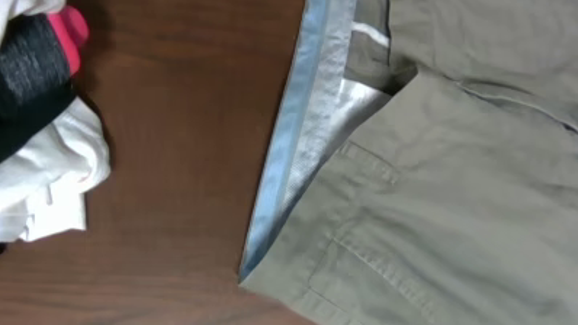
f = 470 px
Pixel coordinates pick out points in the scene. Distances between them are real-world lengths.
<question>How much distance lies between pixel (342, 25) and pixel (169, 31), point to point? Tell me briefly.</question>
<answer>My estimate is 138 mm.</answer>
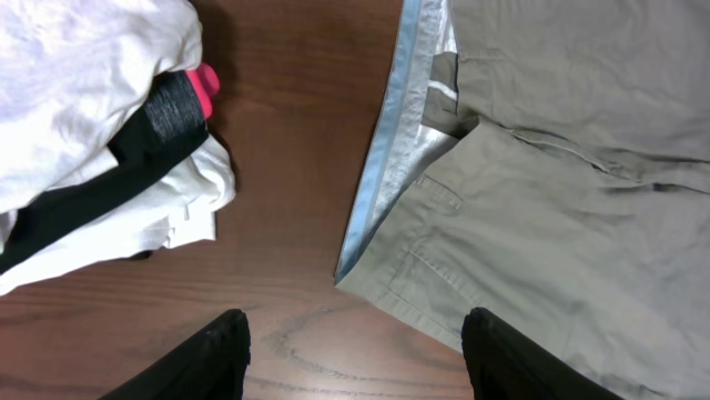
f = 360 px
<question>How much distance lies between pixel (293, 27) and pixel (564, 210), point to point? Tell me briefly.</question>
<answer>My estimate is 336 mm.</answer>
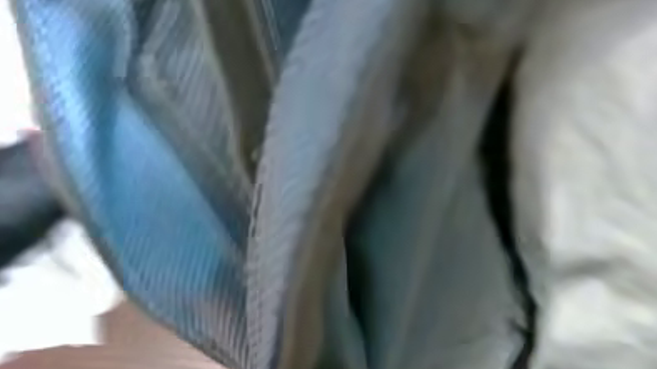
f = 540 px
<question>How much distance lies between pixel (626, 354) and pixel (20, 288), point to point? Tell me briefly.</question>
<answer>My estimate is 359 mm.</answer>
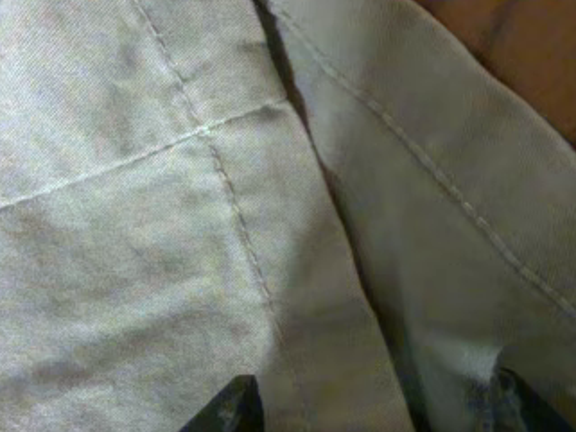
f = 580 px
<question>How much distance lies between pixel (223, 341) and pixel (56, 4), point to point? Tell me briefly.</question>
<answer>My estimate is 76 mm.</answer>
